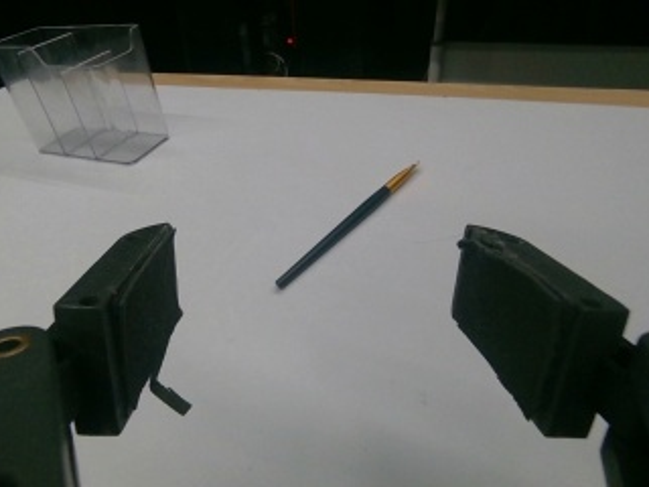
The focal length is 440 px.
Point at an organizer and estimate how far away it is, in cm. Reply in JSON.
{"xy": [74, 70], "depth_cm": 34.0}
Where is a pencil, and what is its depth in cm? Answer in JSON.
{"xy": [376, 199], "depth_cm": 28.7}
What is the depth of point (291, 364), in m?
0.202
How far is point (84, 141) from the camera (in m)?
0.388
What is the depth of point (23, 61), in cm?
36.0
